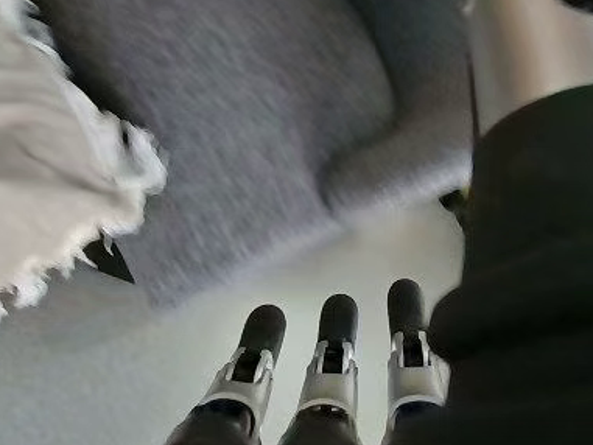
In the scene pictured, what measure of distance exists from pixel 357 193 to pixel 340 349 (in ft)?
1.48

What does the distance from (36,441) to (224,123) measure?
486mm

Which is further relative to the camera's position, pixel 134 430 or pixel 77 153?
pixel 134 430

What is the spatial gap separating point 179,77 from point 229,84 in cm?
5.8

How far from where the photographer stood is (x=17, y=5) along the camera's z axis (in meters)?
0.47

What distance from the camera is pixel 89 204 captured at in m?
0.45

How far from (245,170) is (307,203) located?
92 mm

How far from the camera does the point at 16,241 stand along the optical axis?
46.7 cm

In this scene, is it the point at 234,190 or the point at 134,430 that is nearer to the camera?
the point at 234,190

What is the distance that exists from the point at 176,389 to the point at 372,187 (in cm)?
48.9

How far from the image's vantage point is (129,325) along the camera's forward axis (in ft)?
2.67

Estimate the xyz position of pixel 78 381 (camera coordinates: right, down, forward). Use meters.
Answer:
(-0.298, 0.221, 0.744)

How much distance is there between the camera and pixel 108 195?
1.496 feet

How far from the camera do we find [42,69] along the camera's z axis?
454 millimetres

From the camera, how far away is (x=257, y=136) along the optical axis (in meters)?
0.56

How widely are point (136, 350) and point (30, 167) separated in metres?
0.44

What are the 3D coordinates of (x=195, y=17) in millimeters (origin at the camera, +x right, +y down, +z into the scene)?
(-112, -232, 553)

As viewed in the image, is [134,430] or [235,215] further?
[134,430]

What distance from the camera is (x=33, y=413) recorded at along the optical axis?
70.0 cm

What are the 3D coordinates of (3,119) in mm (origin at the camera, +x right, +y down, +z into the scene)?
(-239, -87, 437)

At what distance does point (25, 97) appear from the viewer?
44.2 cm
